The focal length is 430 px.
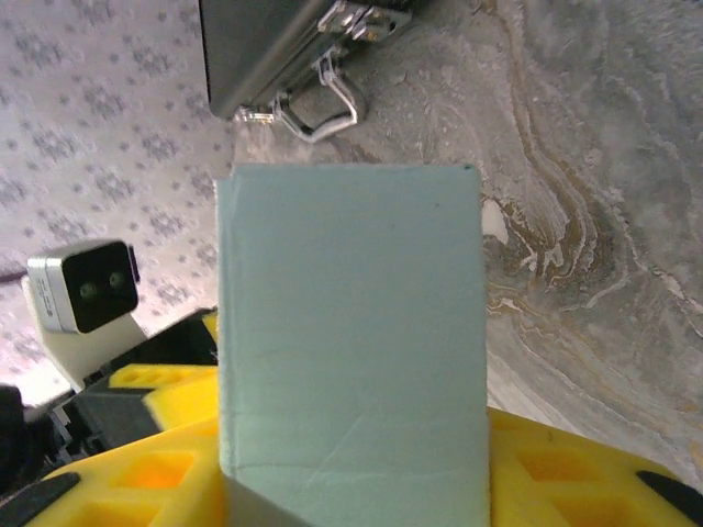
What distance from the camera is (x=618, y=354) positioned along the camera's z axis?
0.481 feet

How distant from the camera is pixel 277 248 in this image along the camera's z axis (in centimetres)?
6.6

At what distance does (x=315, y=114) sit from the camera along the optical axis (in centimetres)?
34.8

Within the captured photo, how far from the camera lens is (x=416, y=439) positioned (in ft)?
0.212

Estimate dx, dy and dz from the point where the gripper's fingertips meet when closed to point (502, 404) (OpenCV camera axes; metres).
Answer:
(0.068, 0.030, 0.105)

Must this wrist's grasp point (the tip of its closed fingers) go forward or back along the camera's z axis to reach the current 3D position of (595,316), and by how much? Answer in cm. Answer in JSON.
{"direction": "forward", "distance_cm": 5.9}

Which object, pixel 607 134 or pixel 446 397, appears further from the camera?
pixel 607 134

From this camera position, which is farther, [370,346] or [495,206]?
[495,206]

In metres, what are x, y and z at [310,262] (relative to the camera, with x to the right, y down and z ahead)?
(-0.007, 0.000, 0.066)

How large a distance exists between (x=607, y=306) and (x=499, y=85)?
9.9 cm

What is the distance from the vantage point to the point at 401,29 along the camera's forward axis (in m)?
0.234

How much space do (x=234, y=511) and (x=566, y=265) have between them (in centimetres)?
14.2

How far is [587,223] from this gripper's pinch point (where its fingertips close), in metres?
0.112

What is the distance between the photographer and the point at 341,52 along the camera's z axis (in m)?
0.241

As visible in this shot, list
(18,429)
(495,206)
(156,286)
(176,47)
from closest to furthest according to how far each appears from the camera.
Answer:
(495,206), (18,429), (176,47), (156,286)

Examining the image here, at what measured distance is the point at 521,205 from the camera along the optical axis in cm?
17.7

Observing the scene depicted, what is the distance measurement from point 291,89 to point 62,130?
0.428m

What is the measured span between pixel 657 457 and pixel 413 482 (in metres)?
0.121

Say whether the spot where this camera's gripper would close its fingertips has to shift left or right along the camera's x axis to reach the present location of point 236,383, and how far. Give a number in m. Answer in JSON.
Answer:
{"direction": "left", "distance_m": 0.019}

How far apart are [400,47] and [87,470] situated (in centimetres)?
23.9

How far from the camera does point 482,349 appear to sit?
6.5 cm

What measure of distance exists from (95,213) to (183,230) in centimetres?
12.2

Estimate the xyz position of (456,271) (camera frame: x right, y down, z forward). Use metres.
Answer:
(0.016, 0.001, 0.065)

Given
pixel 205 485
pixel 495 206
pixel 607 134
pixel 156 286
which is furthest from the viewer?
pixel 156 286

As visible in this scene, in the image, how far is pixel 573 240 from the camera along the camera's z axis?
0.515 feet

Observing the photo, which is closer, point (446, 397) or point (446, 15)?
point (446, 397)

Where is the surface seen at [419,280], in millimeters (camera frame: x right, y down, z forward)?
(10, 3, 66)
